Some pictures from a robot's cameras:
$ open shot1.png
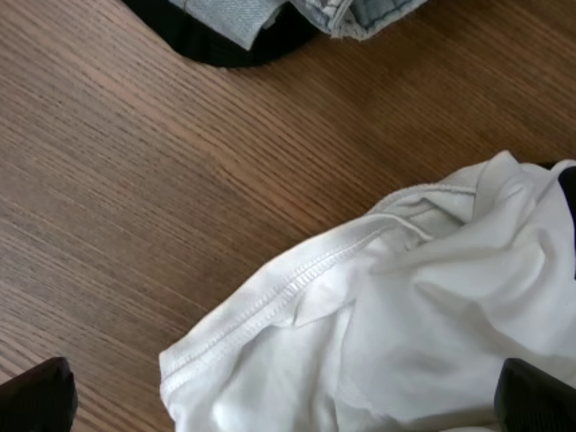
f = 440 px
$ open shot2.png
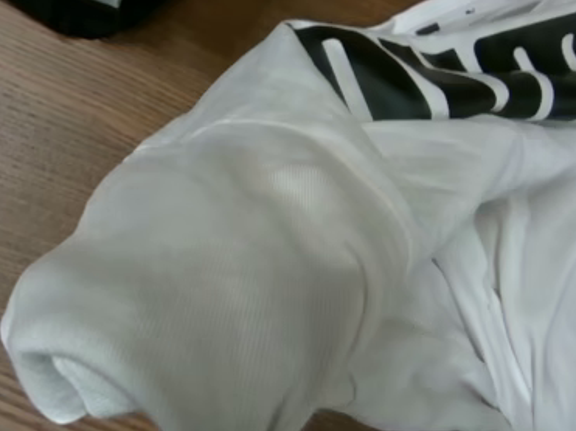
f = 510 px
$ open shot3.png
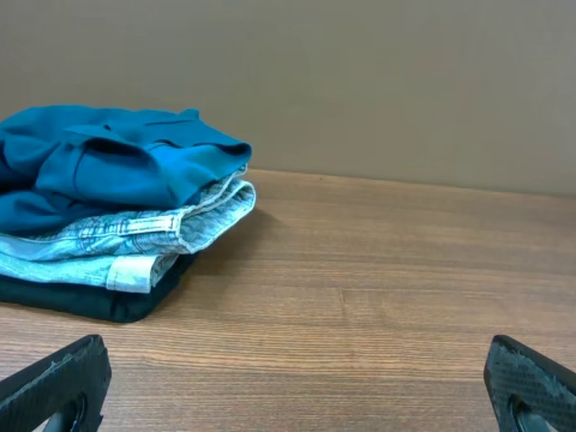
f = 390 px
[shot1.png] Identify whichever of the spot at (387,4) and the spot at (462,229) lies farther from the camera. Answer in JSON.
{"answer": "spot at (462,229)"}
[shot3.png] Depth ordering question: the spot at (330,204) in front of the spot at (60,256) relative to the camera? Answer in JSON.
{"answer": false}
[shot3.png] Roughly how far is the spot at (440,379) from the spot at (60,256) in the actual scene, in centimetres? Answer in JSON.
{"answer_cm": 33}
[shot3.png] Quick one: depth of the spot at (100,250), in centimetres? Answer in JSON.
{"answer_cm": 32}
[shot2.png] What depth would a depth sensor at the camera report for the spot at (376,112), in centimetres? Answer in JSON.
{"answer_cm": 21}
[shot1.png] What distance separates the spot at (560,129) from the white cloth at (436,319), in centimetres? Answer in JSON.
{"answer_cm": 11}
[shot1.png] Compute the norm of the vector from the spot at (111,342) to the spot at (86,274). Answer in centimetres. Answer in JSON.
{"answer_cm": 4}
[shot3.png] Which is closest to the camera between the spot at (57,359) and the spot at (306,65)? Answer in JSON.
{"answer": "spot at (57,359)"}
